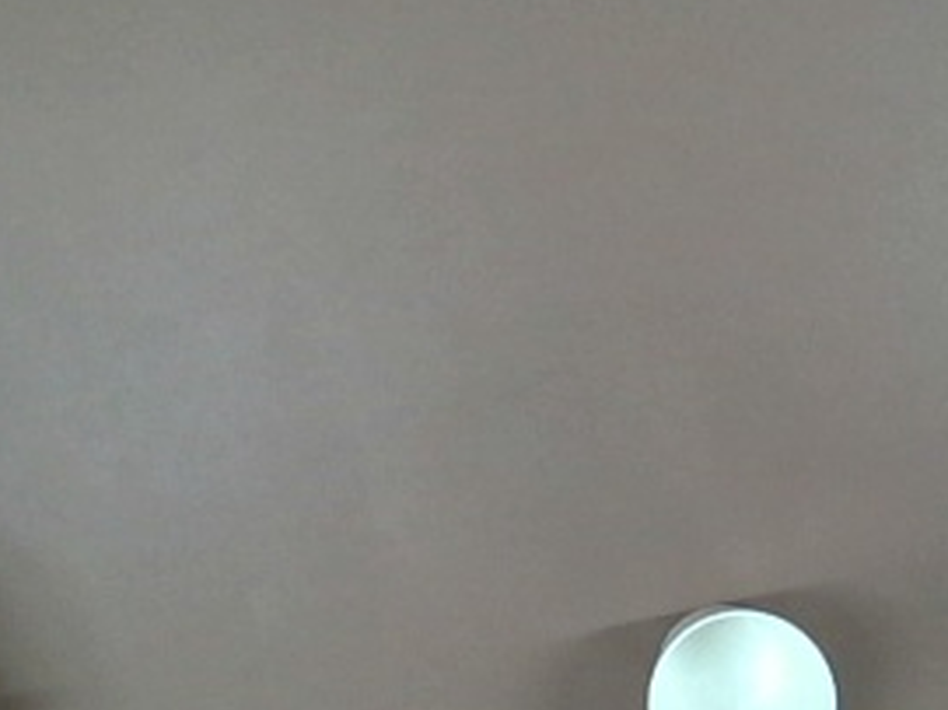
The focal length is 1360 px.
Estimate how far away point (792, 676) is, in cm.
55.9
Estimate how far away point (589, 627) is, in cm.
62.7
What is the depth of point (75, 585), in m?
0.625
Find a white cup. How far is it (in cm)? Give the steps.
Pixel: (746, 683)
Edge pixels: (648, 703), (834, 703)
Apparent span = 834 - 648 = 186 px
Physical span ≈ 7.6 cm
Depth = focal length * physical span / apparent span = 1360 * 7.6 / 186 = 55.6 cm
